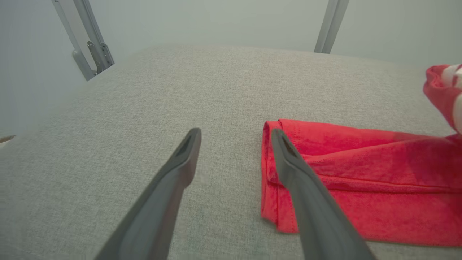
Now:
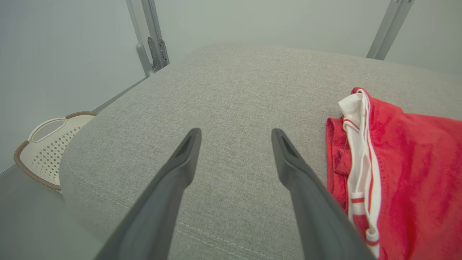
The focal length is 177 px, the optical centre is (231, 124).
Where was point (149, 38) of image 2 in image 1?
[89, 42]
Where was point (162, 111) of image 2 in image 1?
[77, 134]
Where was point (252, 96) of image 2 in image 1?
[186, 105]
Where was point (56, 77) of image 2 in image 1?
out of view
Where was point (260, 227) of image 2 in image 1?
out of view
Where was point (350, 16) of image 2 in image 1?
[295, 11]
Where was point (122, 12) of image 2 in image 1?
[49, 16]
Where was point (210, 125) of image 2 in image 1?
[133, 146]
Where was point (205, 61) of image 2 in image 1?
[139, 67]
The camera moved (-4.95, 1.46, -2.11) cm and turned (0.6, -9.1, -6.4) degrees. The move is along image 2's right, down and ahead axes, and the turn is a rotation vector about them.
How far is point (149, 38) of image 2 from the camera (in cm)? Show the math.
Match in image 1: (89, 42)
Lens distortion: too large to triangulate
Depth by eye ≈ 79.1 cm
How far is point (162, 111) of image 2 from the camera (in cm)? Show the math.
Match in image 1: (77, 134)
Lens distortion: too large to triangulate
Depth by eye ≈ 24.4 cm
